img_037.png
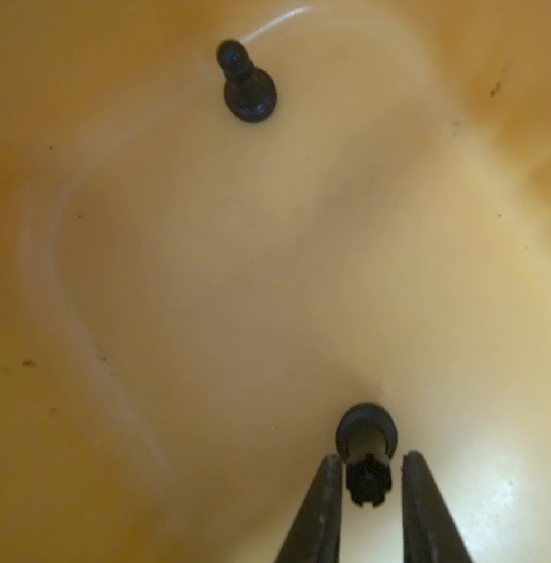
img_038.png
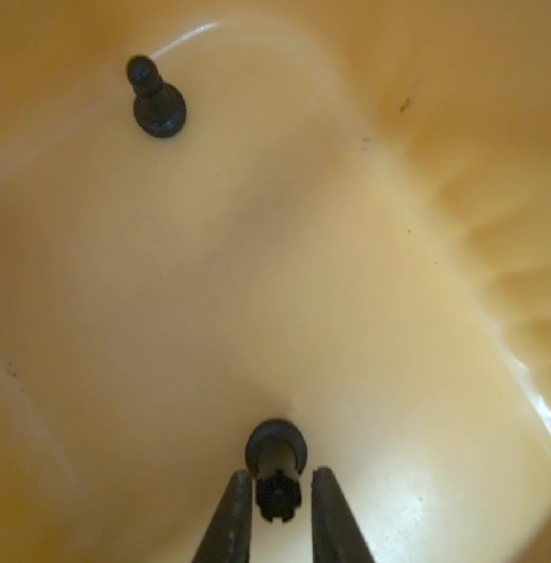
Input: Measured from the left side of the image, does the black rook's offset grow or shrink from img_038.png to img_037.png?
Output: Grow.
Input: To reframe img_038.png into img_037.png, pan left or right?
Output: Left.
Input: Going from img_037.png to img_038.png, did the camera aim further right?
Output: Yes.
